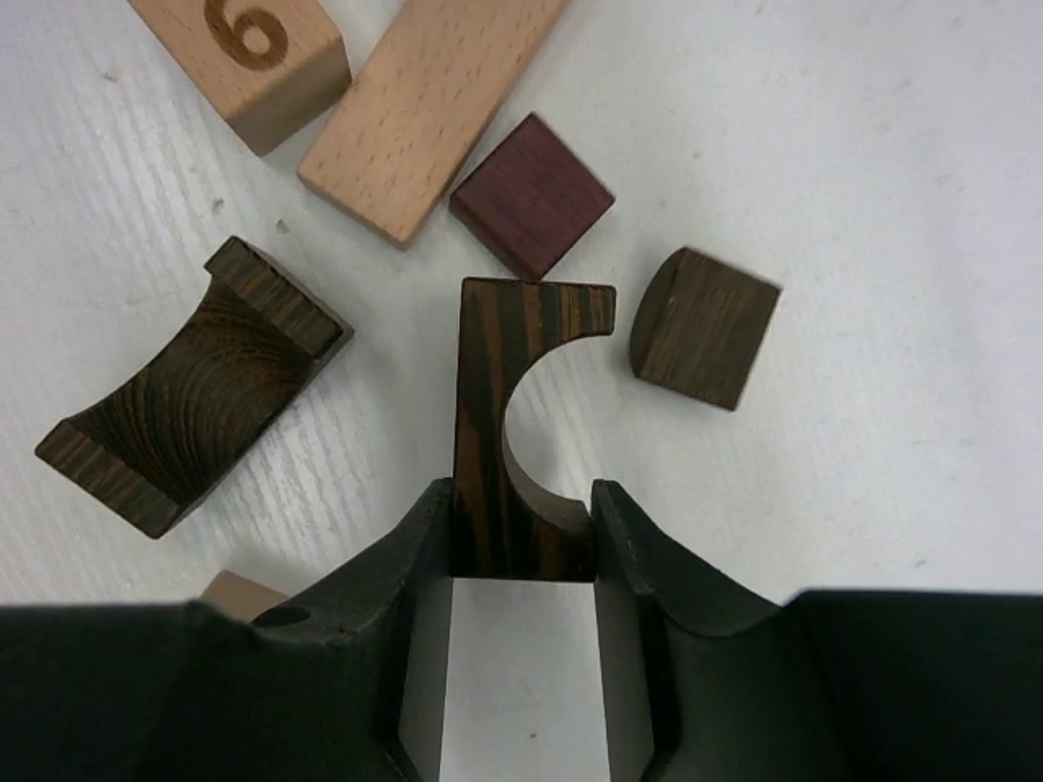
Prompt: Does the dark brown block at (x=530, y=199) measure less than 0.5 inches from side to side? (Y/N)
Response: N

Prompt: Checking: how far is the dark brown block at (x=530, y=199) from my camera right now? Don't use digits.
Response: six inches

